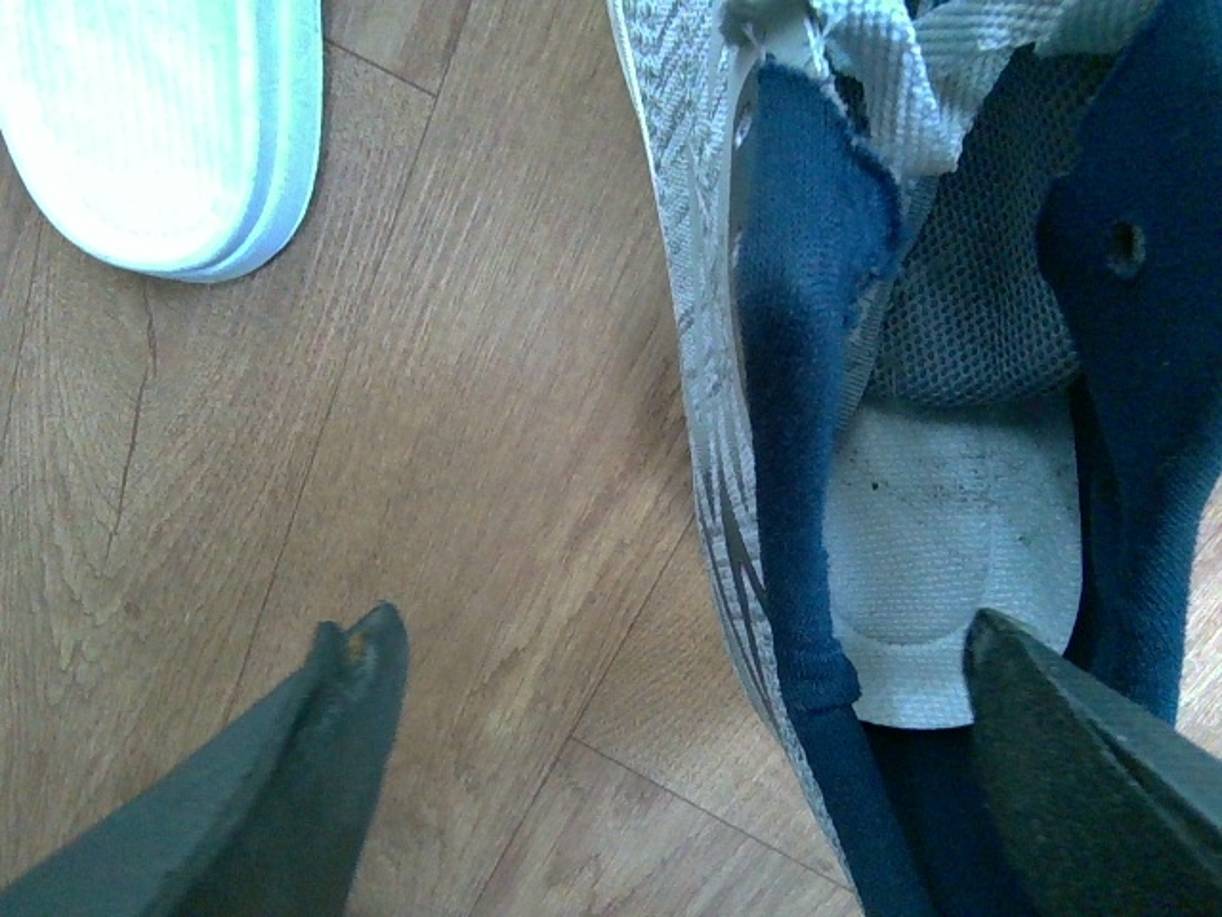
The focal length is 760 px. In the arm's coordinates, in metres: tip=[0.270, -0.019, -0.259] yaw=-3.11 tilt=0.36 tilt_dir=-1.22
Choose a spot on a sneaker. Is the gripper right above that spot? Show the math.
Sneaker: at (999, 476)
Spot straight below the gripper: (684, 481)
Error right in the picture ≈ 0.055 m
Error up in the picture ≈ 0.015 m
Picture right, in the arm's axes = (cos(yaw), sin(yaw)) = (cos(-3.11), sin(-3.11)) = (-1.000, -0.032)
Picture up, in the arm's axes = (-sin(yaw), cos(yaw)) = (0.032, -1.000)
Move = error right · picture right + error up · picture up = 0.055 · (-1.000, -0.032) + 0.015 · (0.032, -1.000) = (-0.055, -0.017) m
New position = tip + move = (0.270, -0.019) + (-0.055, -0.017) = (0.215, -0.036) m
Length of the move = √((-0.055)² + (-0.017)²) = 0.058 m
Lined up (within 0.02 m)? 0.058 ≥ 0.02, so no
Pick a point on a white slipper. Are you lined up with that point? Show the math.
White slipper: at (163, 119)
Spot straight below the gripper: (684, 481)
Error right in the picture ≈ -0.130 m
Error up in the picture ≈ 0.085 m
Picture right, in the arm's axes = (cos(yaw), sin(yaw)) = (cos(-3.11), sin(-3.11)) = (-1.000, -0.032)
Picture up, in the arm's axes = (-sin(yaw), cos(yaw)) = (0.032, -1.000)
Move = error right · picture right + error up · picture up = -0.130 · (-1.000, -0.032) + 0.085 · (0.032, -1.000) = (0.133, -0.081) m
New position = tip + move = (0.270, -0.019) + (0.133, -0.081) = (0.403, -0.100) m
Length of the move = √(0.133² + (-0.081)²) = 0.156 m
Lined up (within 0.02 m)? 0.156 ≥ 0.02, so no
